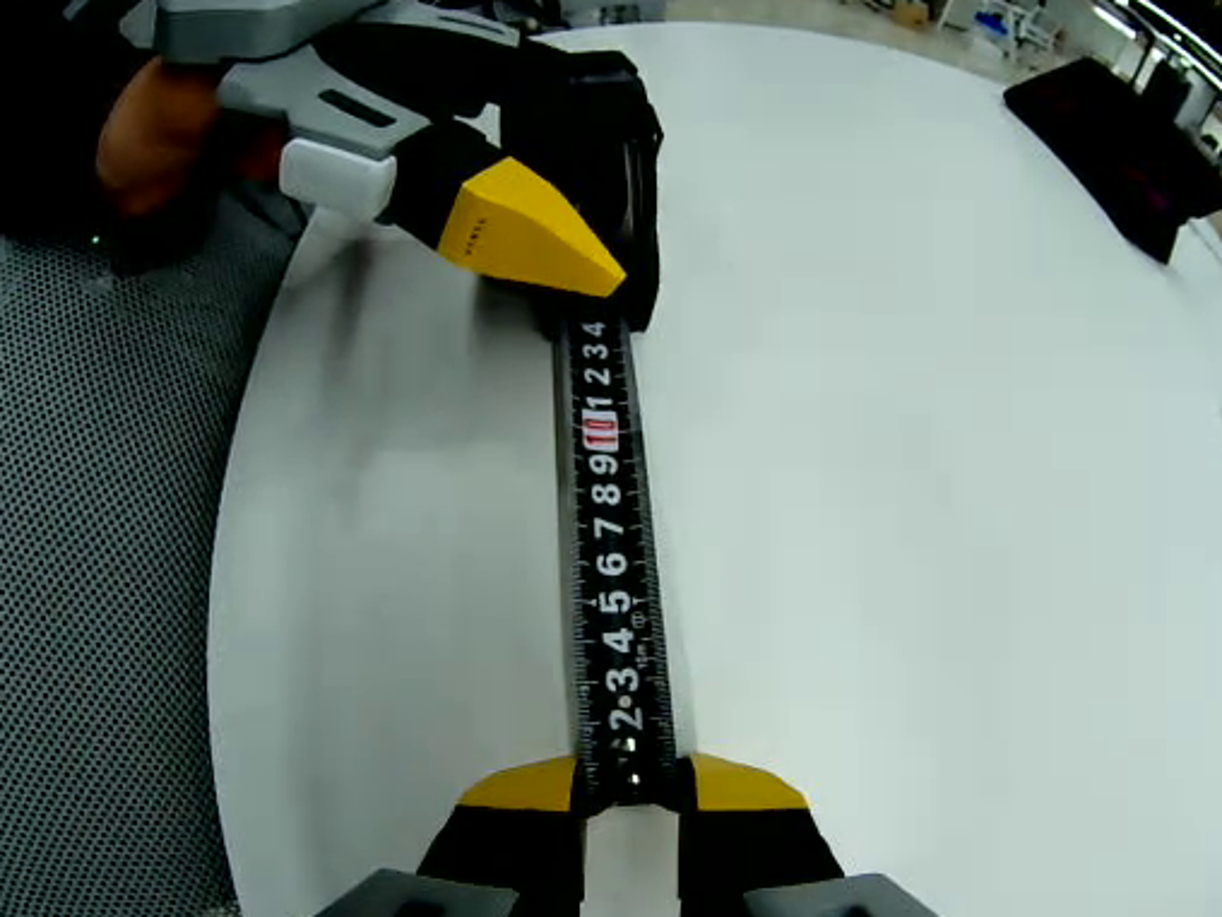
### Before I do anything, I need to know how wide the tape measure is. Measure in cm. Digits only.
2.0

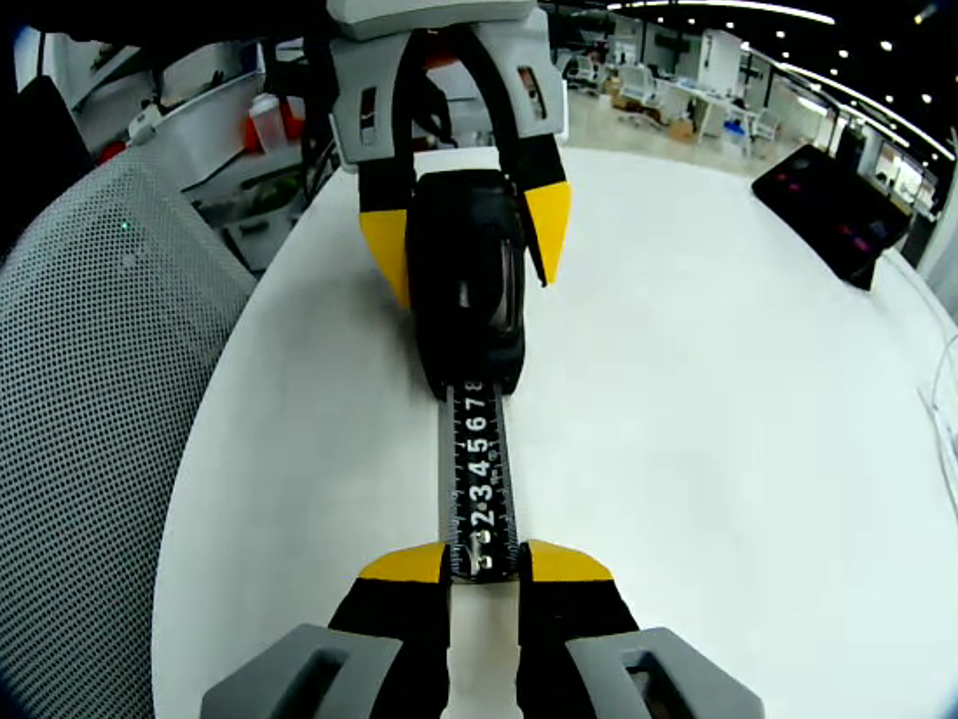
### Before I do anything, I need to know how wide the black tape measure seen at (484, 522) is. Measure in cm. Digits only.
2.1

